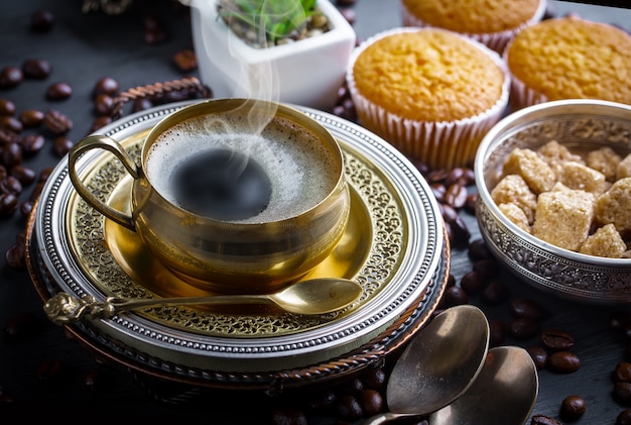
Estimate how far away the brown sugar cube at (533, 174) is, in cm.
71.4
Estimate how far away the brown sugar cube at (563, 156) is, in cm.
72.8
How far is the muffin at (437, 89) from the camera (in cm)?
75.8
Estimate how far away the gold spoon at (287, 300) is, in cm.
62.7
